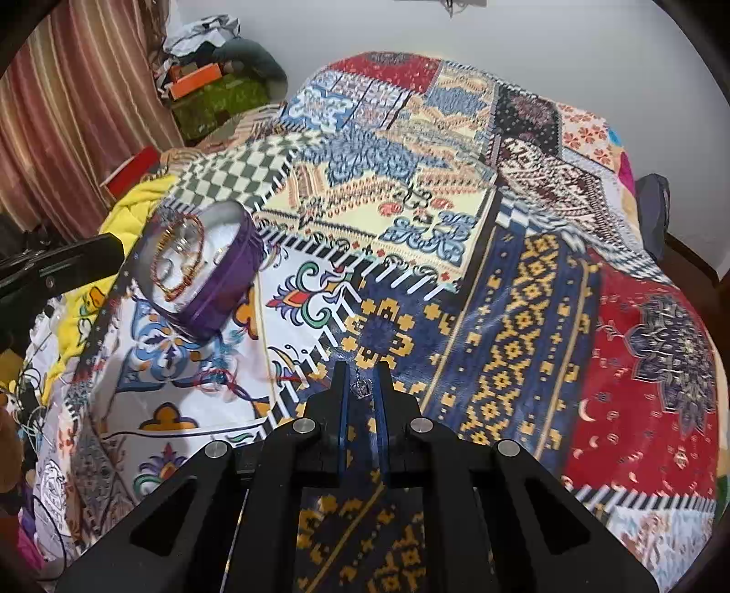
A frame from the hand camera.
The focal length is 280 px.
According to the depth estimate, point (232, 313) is 17.7 centimetres from the camera.
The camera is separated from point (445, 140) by 39.2 centimetres.
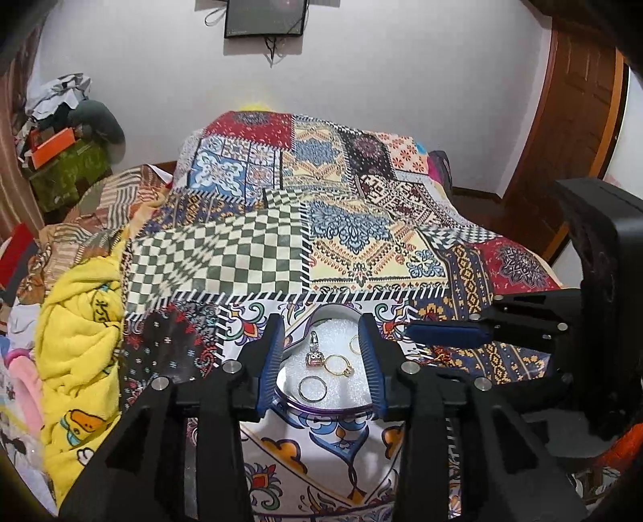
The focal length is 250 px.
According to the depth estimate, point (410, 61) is 104.4 centimetres from the camera.
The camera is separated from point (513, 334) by 11.1 centimetres.
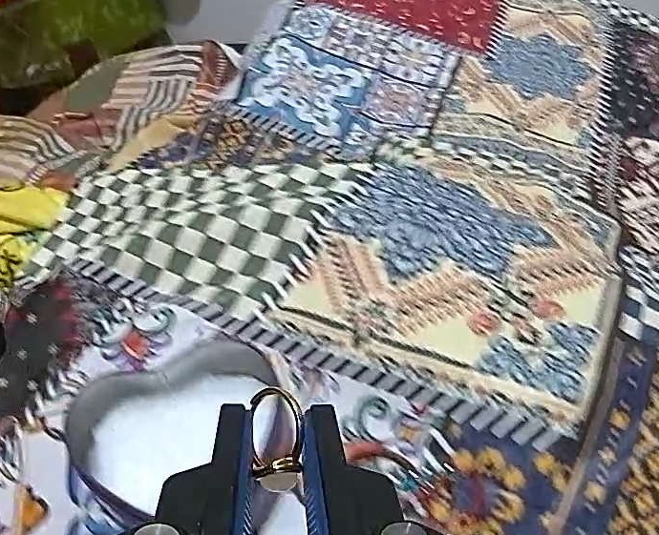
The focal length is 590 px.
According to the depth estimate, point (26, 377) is 32.5 centimetres from the camera.
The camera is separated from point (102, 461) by 24.0 centimetres.
